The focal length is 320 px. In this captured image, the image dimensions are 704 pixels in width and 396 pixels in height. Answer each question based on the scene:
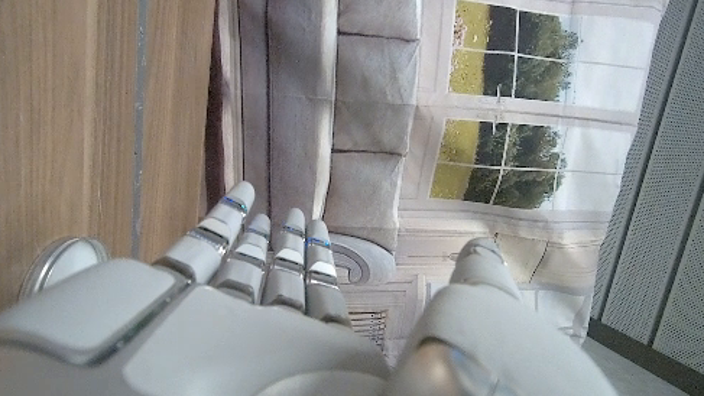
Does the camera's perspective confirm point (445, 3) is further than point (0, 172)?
Yes

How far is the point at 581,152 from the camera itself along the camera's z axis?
0.67m

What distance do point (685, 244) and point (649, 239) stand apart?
0.10m

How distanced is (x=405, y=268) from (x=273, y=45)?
45.7cm

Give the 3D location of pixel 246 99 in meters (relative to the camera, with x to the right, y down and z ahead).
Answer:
(-0.189, -0.160, 0.588)

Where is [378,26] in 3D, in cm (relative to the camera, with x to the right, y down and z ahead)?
(4.3, -26.7, 58.2)

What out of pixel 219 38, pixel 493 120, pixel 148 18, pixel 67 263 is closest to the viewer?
pixel 67 263

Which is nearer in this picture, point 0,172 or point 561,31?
point 0,172

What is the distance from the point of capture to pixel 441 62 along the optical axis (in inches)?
23.79

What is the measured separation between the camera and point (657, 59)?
1321 millimetres

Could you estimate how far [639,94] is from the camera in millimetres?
679

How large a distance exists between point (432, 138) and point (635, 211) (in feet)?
3.87

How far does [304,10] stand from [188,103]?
242 millimetres

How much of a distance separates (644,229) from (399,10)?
129.7cm

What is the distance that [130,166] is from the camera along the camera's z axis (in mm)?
320

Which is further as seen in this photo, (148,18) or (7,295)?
(148,18)

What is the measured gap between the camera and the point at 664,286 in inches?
45.75

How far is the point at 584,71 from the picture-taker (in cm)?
65.1

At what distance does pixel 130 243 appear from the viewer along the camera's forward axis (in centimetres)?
33.2

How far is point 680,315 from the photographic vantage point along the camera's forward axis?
110.7cm

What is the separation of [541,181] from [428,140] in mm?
245

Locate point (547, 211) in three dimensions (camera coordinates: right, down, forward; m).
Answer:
(0.400, 0.029, 0.671)

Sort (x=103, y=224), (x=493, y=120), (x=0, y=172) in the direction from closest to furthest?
1. (x=0, y=172)
2. (x=103, y=224)
3. (x=493, y=120)
